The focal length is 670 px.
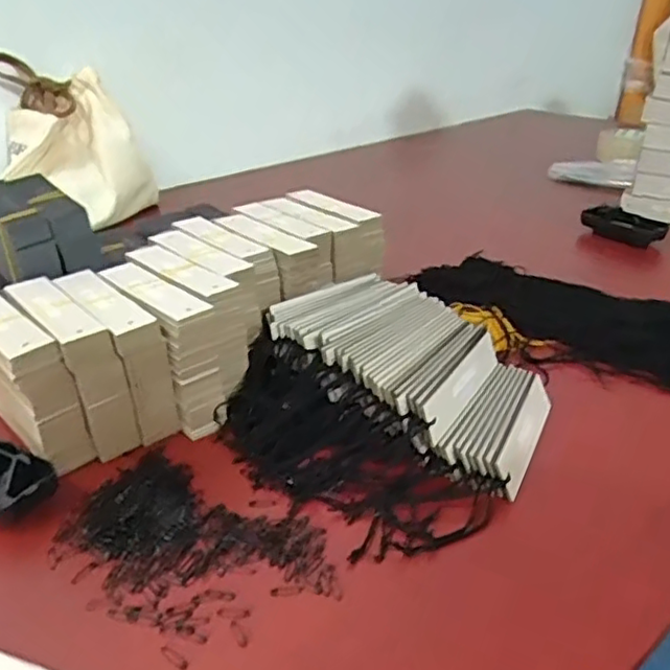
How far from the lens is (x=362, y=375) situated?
0.50 m

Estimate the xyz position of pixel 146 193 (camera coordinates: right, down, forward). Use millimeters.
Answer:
(-284, -213, 1025)

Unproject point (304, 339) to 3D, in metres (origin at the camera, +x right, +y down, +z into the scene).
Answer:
(-0.025, 0.004, 0.557)

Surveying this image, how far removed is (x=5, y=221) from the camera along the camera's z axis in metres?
0.56

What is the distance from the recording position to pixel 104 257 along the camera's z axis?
0.59 meters

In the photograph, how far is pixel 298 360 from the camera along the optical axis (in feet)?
1.85

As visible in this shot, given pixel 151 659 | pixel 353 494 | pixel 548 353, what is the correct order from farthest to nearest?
pixel 548 353 > pixel 353 494 > pixel 151 659

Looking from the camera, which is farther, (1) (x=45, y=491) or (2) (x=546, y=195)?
(2) (x=546, y=195)

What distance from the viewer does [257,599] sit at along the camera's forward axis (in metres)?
0.39

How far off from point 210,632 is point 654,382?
0.44m

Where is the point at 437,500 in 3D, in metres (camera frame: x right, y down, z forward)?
(0.071, 0.114, 0.456)

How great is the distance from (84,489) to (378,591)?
0.23 meters

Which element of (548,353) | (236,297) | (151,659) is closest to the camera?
(151,659)

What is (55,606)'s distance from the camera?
39.0cm

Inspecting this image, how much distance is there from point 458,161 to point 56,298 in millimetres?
1009

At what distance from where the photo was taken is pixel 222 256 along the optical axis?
0.59 meters

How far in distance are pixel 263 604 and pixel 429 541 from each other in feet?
0.36

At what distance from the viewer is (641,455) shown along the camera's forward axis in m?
0.51

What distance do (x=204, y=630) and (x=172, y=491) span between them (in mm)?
119

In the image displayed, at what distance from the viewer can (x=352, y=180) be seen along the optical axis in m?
1.43

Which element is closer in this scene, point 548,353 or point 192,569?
point 192,569

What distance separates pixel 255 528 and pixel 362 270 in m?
0.31

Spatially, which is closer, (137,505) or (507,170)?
(137,505)
